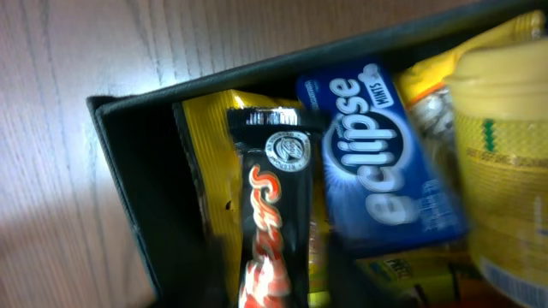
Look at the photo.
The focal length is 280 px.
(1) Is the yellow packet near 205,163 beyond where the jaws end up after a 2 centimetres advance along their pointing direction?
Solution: Yes.
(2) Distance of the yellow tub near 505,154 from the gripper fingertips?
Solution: 0.080 metres.
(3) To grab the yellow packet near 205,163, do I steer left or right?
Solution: Left.
